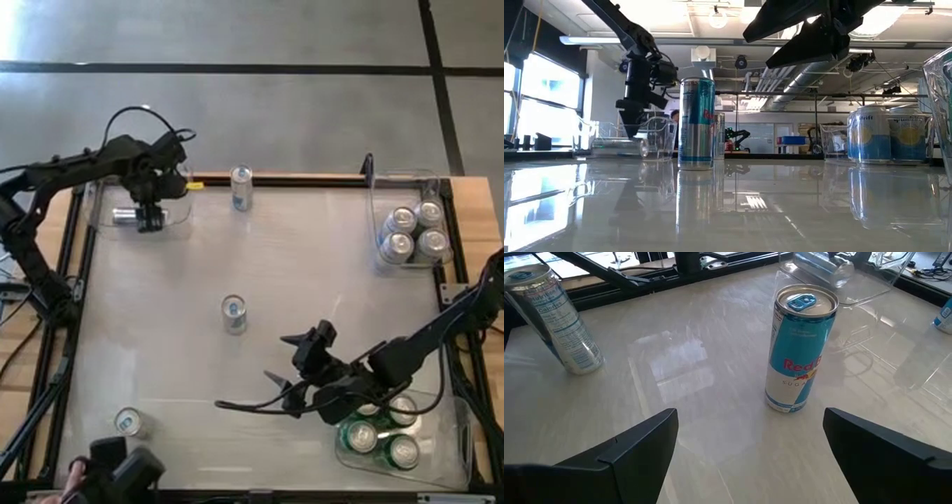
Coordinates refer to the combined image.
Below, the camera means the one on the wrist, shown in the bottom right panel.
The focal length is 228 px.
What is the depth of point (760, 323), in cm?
40.1
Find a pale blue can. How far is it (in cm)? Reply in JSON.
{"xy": [798, 351], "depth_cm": 19.9}
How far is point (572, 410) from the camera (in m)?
0.287
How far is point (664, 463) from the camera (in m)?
0.091
